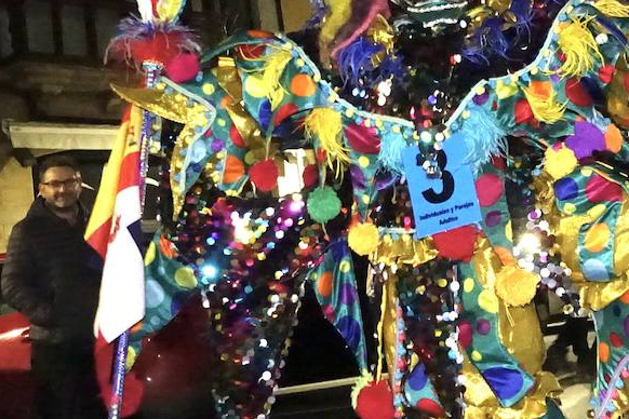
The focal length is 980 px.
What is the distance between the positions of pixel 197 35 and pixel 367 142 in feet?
2.56

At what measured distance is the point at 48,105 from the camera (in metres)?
13.4

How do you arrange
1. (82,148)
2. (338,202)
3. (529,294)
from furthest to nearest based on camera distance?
(82,148), (338,202), (529,294)

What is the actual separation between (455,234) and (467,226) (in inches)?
1.7

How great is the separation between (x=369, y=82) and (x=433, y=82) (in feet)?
0.71

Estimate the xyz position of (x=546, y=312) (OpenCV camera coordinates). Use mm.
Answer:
(1703, 766, 7130)

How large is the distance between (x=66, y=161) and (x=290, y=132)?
90.4 inches

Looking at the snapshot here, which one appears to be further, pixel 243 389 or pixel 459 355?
pixel 243 389

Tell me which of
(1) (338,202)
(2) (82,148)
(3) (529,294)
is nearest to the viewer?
(3) (529,294)

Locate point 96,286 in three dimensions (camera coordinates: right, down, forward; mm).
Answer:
(-1028, 358, 5021)

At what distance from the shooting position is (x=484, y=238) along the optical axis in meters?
2.91

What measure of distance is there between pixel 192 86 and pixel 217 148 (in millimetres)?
215

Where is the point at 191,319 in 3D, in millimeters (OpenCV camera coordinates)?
(-630, 569, 5450)

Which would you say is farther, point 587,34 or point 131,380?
point 131,380

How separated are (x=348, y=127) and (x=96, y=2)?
1177 centimetres

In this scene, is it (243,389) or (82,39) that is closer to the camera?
(243,389)

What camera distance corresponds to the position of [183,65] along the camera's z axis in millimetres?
3214

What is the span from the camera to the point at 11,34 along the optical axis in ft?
43.2

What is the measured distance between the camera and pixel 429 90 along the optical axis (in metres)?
2.99

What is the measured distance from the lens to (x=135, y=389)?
11.5ft

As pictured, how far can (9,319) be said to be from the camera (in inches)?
242

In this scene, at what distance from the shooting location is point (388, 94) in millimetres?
3036

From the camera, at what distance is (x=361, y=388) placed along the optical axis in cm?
328
